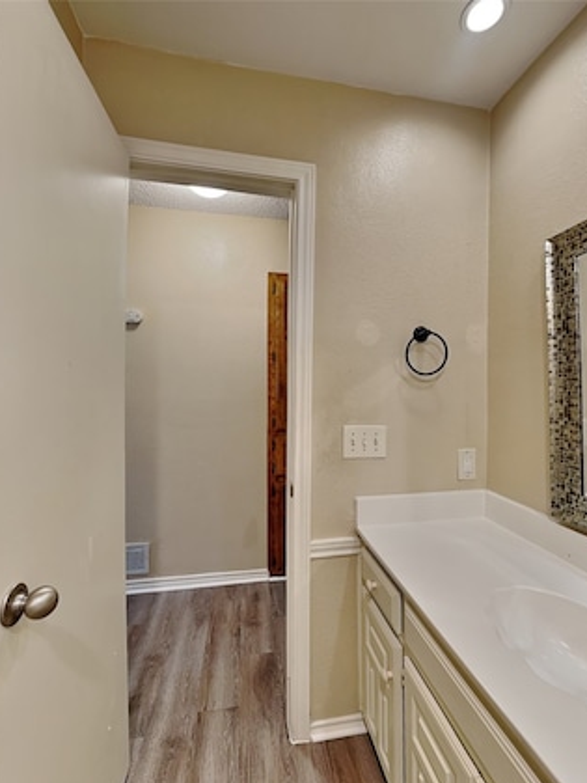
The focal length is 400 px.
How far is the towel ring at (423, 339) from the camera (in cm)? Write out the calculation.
Endpoints: (425, 326), (425, 379)
Real size ≈ 20.5 cm
Size in pixels = 379 − 326 = 53 px
Depth = focal length × real size / size in pixels = 400 × 20.5 / 53 = 154.7 cm
